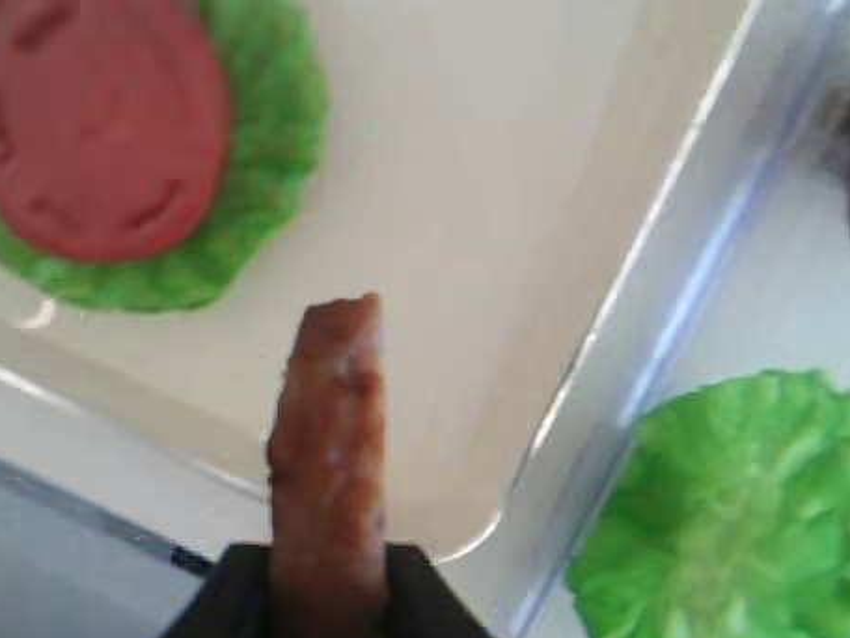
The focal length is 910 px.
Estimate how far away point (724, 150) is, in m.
0.263
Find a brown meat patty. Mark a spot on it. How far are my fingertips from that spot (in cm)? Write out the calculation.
Where the fingertips would meet: at (320, 605), depth: about 12.2 cm
Brown meat patty: at (329, 450), depth: about 10.4 cm
Ahead = object depth - fingertip depth = 10.4 - 12.2 = -1.8 cm
Right of the fingertips: about 0.1 cm
Down from the fingertips: about -2.2 cm
Straight-line distance = sqrt(ahead^2 + right^2 + down^2) = sqrt((-1.8)^2 + 0.1^2 + (-2.2)^2) = 2.8 cm
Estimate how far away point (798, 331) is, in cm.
27.1
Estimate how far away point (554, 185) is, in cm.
27.1
